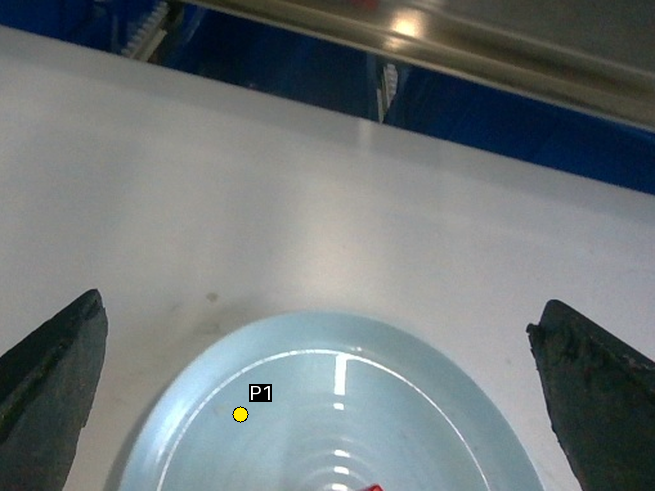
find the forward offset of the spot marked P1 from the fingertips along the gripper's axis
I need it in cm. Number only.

7.5

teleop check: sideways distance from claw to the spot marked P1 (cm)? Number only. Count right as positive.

-2.6

